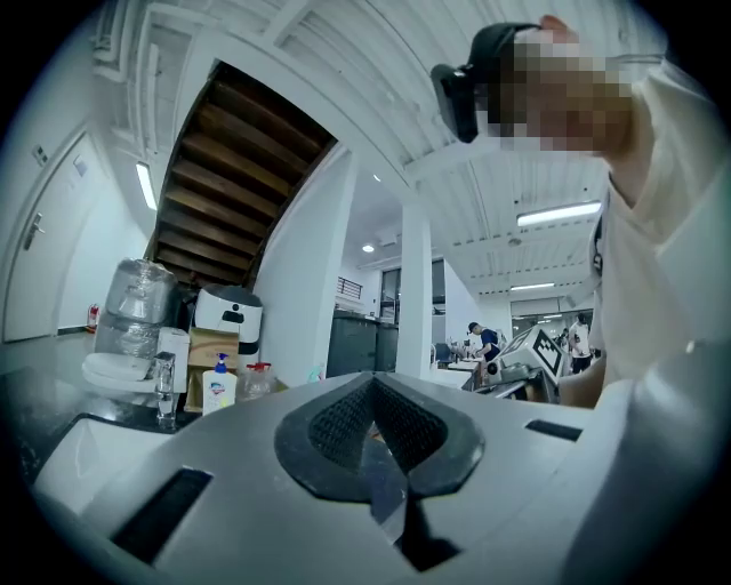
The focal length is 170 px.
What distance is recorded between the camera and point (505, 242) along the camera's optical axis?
2426mm

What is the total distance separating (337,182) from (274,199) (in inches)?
30.05

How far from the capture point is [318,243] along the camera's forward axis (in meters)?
1.151

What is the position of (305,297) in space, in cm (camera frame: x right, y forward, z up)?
(-40.1, 105.9, -4.2)

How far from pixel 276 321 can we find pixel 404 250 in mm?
1352

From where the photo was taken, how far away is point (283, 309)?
125.1cm

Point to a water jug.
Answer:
(138, 306)

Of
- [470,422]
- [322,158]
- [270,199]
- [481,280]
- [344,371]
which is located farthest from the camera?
[481,280]

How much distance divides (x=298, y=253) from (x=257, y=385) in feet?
3.337

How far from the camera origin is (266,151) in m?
1.129

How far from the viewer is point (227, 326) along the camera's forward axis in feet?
3.376

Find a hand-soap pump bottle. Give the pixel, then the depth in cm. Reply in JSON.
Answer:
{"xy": [219, 386], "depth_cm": 32.0}

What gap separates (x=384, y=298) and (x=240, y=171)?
18.801ft

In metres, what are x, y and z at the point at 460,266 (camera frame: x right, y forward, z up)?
(2.019, 3.507, 0.531)

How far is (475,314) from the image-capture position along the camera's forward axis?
17.079 ft

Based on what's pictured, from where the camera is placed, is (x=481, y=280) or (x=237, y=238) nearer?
(x=237, y=238)

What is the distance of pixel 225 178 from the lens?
118.1 centimetres

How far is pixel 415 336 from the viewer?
4.606 feet

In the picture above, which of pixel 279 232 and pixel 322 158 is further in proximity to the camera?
pixel 279 232
